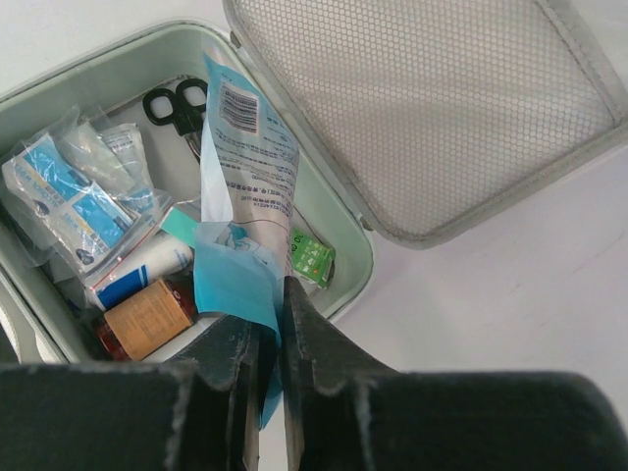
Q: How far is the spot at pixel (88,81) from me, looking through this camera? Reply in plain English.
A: The camera is separated from the spot at pixel (88,81) by 30.4cm.
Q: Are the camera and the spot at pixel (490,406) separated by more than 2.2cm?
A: Yep
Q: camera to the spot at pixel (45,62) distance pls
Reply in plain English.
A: The depth of the spot at pixel (45,62) is 34.8cm.
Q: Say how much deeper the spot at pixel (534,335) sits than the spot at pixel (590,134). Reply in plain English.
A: The spot at pixel (534,335) is farther from the camera than the spot at pixel (590,134) by 19.2cm.
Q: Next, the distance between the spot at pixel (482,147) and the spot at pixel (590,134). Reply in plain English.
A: The spot at pixel (482,147) and the spot at pixel (590,134) are 6.0cm apart.
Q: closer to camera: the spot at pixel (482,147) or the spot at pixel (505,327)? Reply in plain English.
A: Between the spot at pixel (482,147) and the spot at pixel (505,327), the lens is nearest to the spot at pixel (482,147).
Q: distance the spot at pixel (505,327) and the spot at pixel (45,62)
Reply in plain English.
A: Taking depth into account, the spot at pixel (505,327) and the spot at pixel (45,62) are 50.7cm apart.
